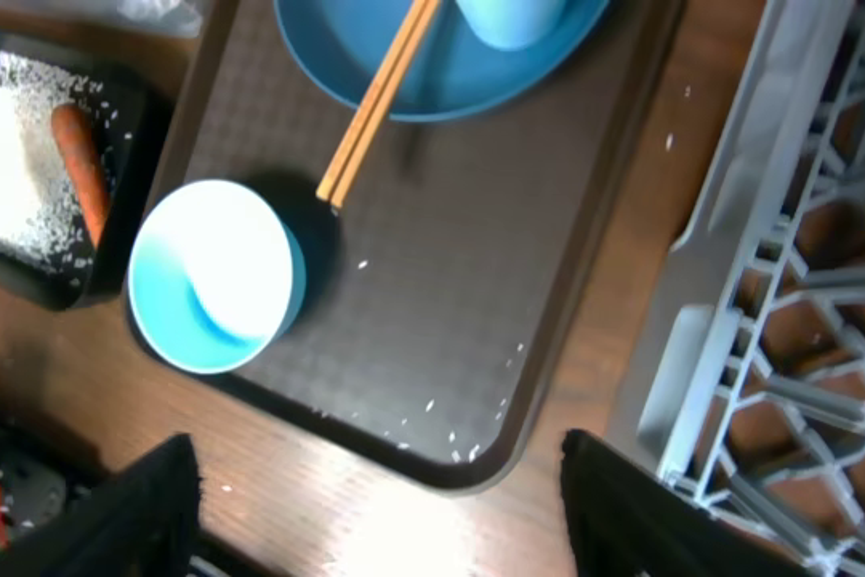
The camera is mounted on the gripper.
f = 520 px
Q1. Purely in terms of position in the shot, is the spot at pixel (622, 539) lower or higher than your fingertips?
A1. Lower.

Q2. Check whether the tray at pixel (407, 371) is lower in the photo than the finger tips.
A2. No.

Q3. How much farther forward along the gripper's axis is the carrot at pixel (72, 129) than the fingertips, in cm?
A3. Roughly 33.5cm.

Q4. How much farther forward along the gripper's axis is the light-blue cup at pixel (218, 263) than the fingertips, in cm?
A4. Roughly 27.5cm.

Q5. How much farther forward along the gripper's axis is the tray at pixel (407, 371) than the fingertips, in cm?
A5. Roughly 20.6cm.

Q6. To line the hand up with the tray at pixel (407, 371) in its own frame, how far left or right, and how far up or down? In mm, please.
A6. Right 23mm, down 115mm.

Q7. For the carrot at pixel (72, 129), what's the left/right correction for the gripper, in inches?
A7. Left 9.0in.

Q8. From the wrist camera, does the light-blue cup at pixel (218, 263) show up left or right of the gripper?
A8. Left.

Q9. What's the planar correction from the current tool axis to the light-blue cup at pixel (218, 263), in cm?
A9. Left 11.0cm, down 6.9cm.

